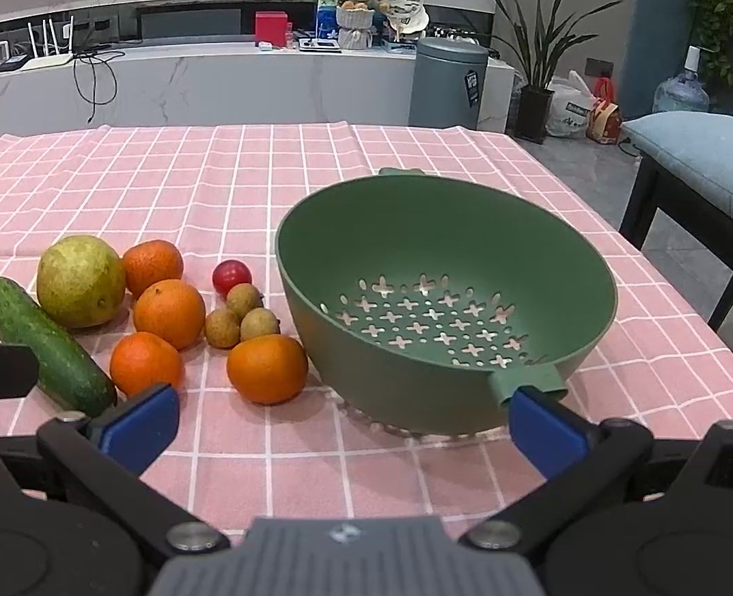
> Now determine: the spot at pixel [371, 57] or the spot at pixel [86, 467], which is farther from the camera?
spot at pixel [371, 57]
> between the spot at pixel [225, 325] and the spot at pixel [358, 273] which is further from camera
spot at pixel [358, 273]
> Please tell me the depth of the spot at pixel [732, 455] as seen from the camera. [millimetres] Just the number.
69
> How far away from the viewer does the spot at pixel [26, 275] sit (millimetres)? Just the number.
347
